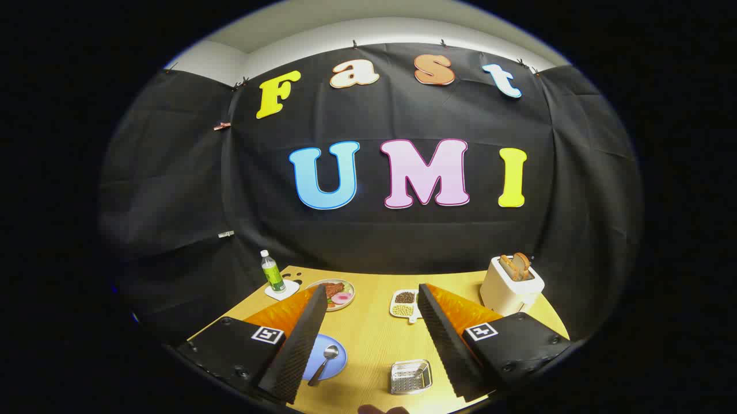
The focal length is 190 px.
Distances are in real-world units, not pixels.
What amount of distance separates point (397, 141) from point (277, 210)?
66.7 cm

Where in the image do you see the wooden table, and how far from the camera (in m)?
(374, 333), 0.437 m

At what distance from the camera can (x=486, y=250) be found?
0.75 meters

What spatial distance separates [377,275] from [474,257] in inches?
18.04

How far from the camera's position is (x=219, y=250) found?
761mm

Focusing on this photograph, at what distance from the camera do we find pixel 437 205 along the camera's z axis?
2.409 feet

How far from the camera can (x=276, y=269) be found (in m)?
0.64

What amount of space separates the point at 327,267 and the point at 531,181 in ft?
3.61

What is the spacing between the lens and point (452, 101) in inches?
23.93

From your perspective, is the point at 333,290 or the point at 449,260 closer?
the point at 333,290

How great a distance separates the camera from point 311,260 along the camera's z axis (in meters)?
0.90

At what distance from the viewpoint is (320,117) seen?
0.71 meters

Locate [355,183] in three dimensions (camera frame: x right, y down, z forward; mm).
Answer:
(-72, -146, 762)

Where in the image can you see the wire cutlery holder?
(410, 378)

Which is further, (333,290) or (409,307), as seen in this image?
(333,290)

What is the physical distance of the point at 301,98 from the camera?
69.3cm

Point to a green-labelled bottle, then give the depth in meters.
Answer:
(272,271), 0.627 meters

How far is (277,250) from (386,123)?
0.90 meters

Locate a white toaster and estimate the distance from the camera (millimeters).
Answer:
(509, 284), 356 millimeters

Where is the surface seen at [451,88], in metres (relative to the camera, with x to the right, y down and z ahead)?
(0.340, -0.630, 0.589)

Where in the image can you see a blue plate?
(333, 357)

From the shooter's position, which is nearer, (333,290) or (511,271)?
(511,271)
